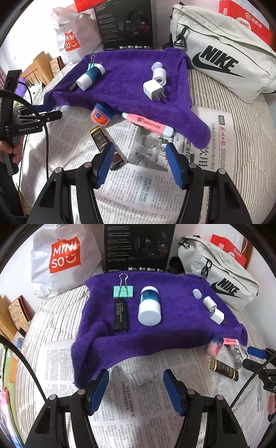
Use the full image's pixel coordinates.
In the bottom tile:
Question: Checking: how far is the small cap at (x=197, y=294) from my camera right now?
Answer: It's roughly 9.0 inches from the lens.

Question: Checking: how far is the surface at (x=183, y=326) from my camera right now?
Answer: It's roughly 7.1 inches from the lens.

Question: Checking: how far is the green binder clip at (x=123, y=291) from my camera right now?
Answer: It's roughly 8.1 inches from the lens.

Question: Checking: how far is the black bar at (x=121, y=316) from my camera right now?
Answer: It's roughly 6.6 inches from the lens.

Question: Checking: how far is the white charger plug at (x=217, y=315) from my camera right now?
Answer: It's roughly 7.1 inches from the lens.

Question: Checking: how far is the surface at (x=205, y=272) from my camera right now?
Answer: It's roughly 8.8 inches from the lens.

